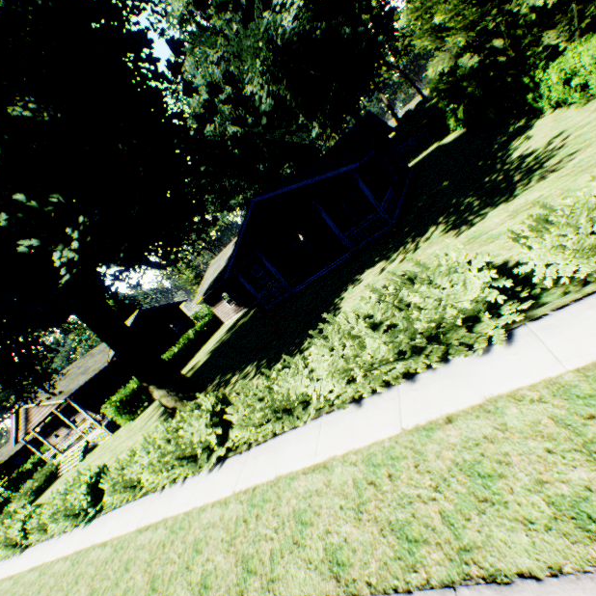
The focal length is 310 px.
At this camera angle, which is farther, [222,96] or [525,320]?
[222,96]

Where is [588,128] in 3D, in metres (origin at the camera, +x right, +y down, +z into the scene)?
(8.53, -4.95, 9.10)

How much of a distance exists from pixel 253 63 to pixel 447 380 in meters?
25.8

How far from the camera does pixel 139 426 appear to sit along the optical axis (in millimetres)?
19681

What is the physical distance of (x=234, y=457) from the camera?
7.62 metres

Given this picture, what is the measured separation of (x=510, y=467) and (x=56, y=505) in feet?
54.5

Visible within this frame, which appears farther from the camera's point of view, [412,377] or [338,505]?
[412,377]

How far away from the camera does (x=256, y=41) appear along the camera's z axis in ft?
71.5

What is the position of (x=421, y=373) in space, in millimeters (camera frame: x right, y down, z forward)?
(2180, 1334, 5418)

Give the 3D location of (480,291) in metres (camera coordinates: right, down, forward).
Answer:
(2.91, -0.10, 4.91)

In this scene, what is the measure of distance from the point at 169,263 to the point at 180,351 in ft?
62.8

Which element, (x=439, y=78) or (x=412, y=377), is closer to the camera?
(x=412, y=377)

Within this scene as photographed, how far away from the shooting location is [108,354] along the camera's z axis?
28.3 metres

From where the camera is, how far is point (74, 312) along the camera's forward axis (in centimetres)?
1451

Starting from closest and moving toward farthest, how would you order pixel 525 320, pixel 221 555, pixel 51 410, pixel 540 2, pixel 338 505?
pixel 338 505 → pixel 525 320 → pixel 221 555 → pixel 540 2 → pixel 51 410

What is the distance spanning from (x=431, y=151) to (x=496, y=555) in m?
32.5

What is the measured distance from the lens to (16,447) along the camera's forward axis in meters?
56.4

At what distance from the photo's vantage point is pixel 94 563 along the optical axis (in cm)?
819

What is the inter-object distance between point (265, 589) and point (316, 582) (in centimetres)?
90

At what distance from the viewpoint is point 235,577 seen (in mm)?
4616

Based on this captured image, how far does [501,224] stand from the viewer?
805 centimetres

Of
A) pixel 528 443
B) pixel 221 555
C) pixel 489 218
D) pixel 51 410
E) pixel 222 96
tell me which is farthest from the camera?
pixel 222 96

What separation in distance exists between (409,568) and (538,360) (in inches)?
117
